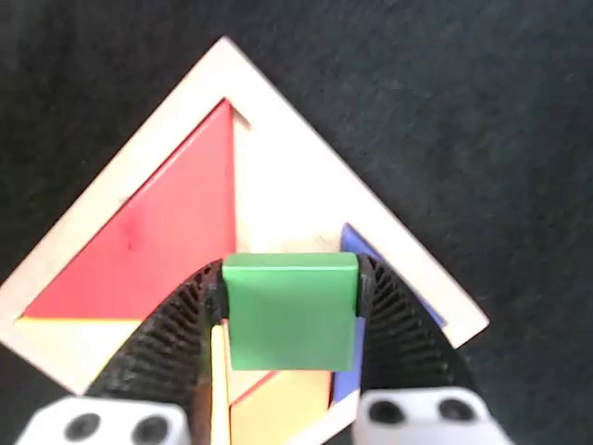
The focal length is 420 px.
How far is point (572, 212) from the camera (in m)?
0.142
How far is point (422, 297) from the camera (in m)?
0.146
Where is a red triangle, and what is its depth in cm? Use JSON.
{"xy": [173, 227], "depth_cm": 13.2}
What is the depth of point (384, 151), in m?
0.133
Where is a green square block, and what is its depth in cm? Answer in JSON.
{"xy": [291, 300], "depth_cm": 12.2}
